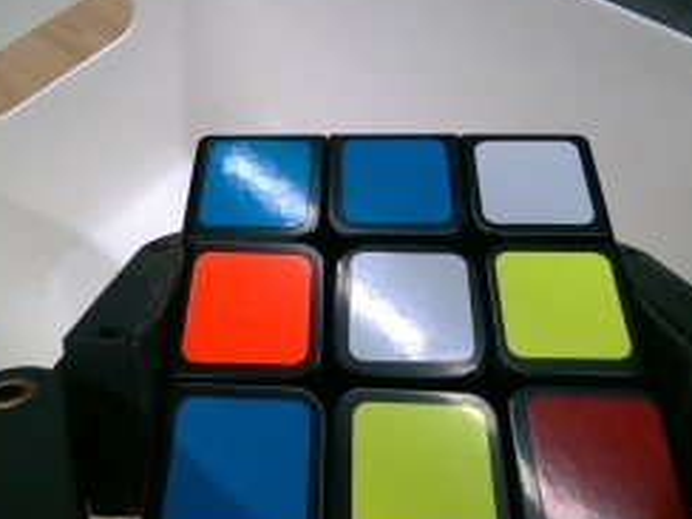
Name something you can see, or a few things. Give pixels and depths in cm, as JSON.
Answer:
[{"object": "tub", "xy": [616, 97], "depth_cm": 19.5}, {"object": "cube", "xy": [404, 341], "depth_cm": 7.6}]

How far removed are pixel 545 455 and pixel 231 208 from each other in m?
0.052

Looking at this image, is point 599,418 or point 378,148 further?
point 378,148

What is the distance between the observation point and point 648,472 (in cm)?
6.7

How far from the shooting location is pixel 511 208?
86 millimetres

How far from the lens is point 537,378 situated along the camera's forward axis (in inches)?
2.89

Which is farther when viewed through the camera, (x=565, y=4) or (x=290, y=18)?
(x=290, y=18)

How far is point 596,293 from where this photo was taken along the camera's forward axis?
0.079 m

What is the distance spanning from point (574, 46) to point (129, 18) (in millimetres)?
330

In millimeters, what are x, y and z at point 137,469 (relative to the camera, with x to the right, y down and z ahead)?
(-25, 25, 72)

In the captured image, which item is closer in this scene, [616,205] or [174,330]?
[174,330]

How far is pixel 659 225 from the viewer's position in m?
0.210

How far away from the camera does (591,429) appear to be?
69 mm

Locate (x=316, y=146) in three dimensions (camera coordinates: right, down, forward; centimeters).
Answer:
(-0.5, -1.7, 9.4)

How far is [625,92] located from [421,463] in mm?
165

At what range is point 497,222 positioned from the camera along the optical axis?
8.5cm

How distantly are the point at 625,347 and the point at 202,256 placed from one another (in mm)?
55

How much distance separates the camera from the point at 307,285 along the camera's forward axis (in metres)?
0.081
